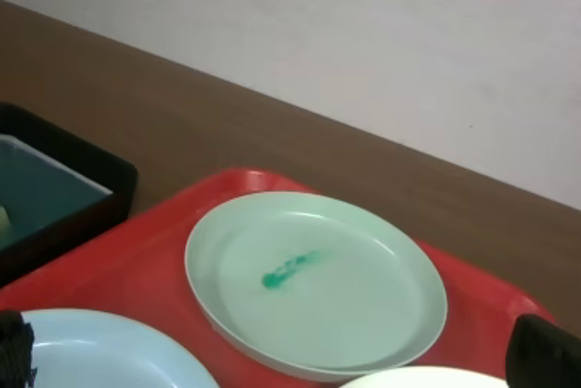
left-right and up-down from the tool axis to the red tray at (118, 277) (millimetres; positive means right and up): -104, -150
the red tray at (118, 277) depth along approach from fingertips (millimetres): 208
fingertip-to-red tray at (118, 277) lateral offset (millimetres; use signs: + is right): -104
